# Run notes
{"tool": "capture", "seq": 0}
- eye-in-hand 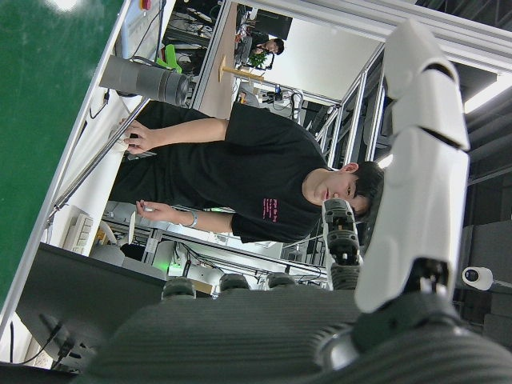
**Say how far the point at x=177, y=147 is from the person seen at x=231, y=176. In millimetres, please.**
240

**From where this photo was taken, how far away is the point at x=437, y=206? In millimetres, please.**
102

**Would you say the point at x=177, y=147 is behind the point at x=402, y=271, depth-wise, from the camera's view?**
Yes.

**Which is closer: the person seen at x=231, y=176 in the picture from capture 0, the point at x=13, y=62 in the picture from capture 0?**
point at x=13, y=62 in the picture from capture 0

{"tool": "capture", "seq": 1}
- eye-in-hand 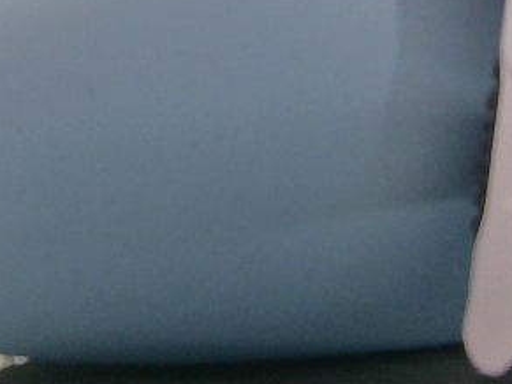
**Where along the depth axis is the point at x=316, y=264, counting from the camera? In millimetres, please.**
198

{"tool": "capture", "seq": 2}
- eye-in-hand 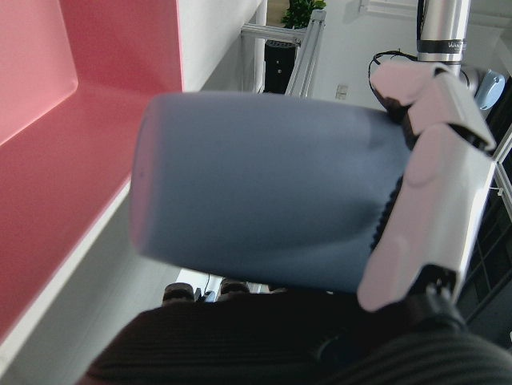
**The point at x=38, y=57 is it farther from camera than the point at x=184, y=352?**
Yes.

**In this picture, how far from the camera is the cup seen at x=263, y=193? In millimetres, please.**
102

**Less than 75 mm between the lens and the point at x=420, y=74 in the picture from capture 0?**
No.

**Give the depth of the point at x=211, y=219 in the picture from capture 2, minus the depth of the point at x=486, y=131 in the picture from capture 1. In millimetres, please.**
-41

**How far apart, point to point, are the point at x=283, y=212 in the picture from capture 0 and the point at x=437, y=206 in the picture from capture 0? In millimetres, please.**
1325

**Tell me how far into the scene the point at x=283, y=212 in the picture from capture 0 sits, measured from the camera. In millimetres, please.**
1424

